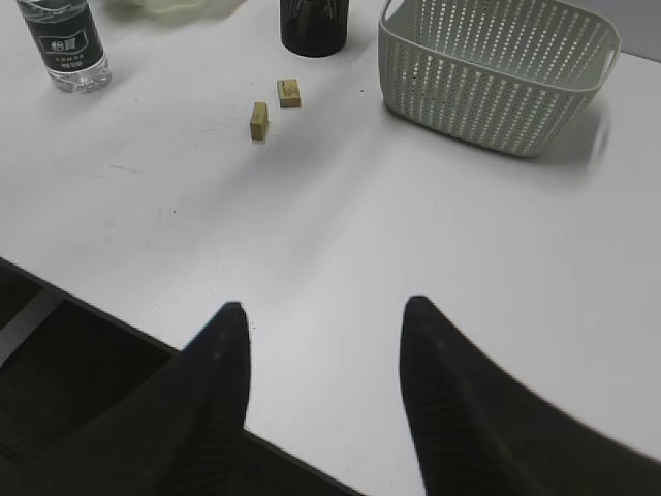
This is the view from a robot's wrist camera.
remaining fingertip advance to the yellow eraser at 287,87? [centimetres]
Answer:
44 centimetres
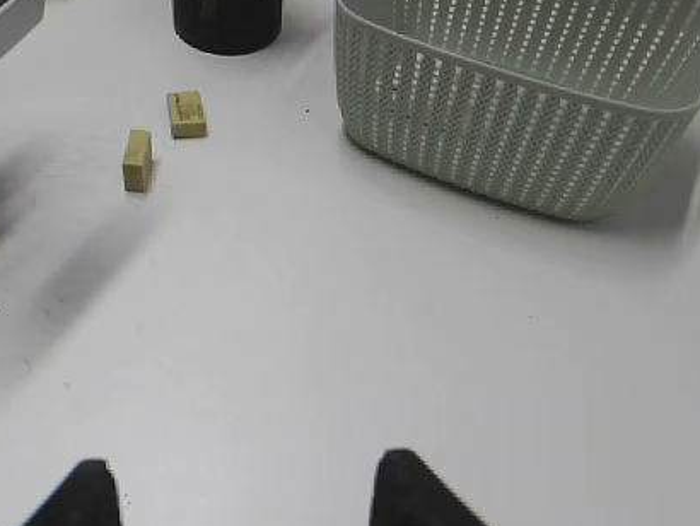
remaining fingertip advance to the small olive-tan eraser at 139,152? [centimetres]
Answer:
38 centimetres
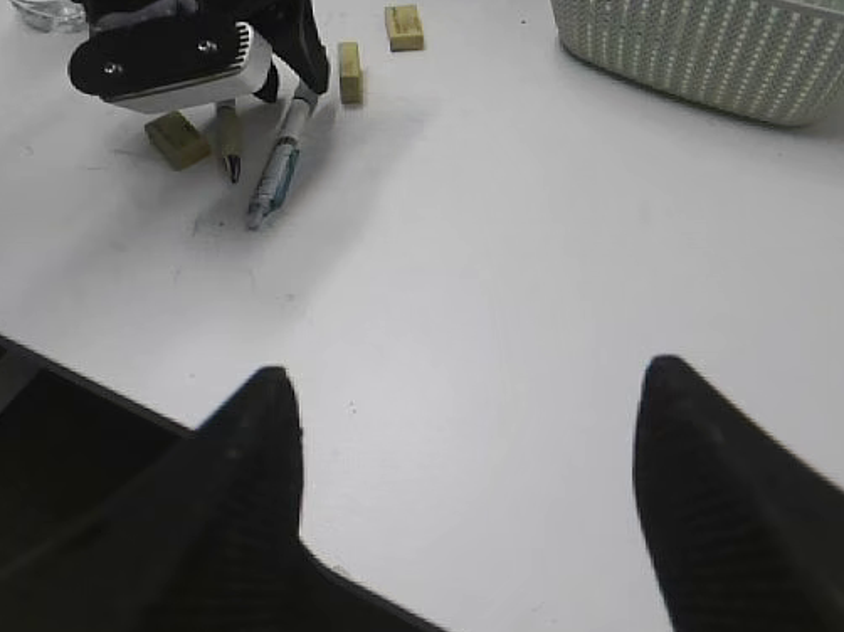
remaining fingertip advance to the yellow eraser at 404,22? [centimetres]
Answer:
44 centimetres
